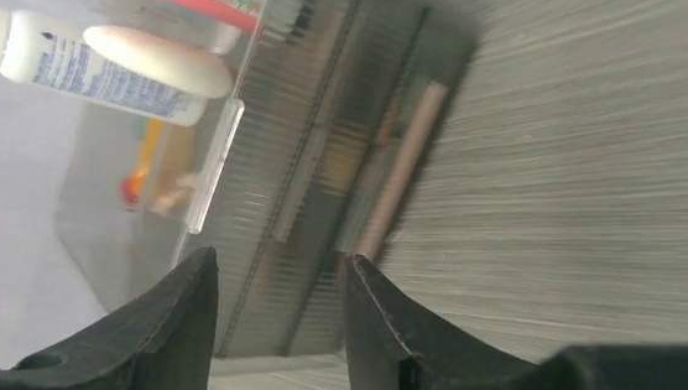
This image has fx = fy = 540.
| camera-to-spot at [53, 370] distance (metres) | 0.06 |
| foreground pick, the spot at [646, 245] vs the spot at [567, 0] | spot at [646, 245] |
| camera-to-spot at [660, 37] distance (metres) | 0.27 |
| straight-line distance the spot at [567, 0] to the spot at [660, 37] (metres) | 0.06 |
